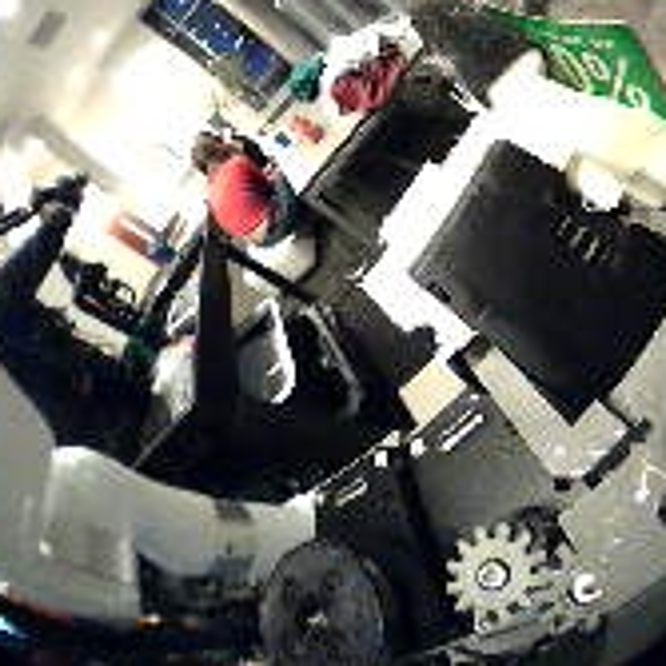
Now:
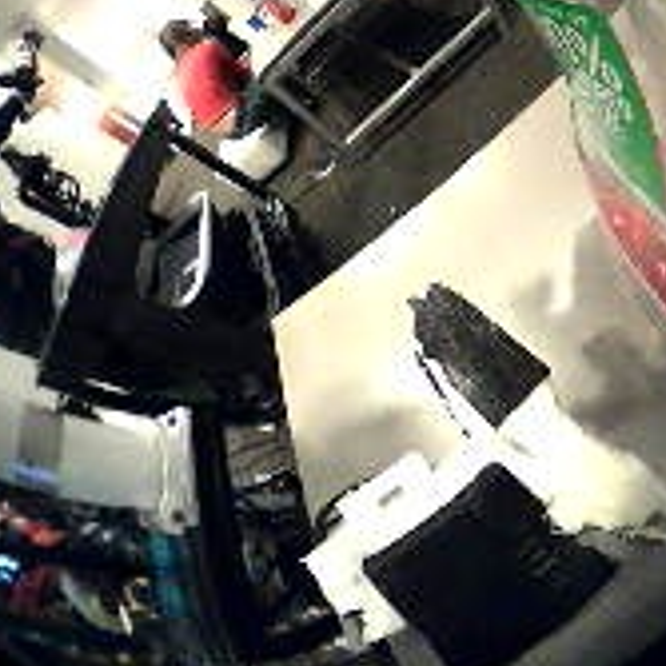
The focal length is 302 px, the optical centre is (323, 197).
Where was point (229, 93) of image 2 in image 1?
[262, 205]
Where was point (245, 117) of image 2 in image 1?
[278, 226]
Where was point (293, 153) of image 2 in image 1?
[320, 258]
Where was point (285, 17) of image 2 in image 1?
[315, 137]
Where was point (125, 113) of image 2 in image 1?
[137, 220]
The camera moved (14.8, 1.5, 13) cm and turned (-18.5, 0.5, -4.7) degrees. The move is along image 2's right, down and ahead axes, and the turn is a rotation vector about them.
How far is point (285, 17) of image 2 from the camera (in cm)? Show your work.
Same point in image 1: (315, 137)
Lens distortion: too large to triangulate
Depth: about 120.0 cm
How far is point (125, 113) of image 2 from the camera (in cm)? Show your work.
Same point in image 1: (137, 220)
Lens distortion: too large to triangulate
Depth: about 548.1 cm
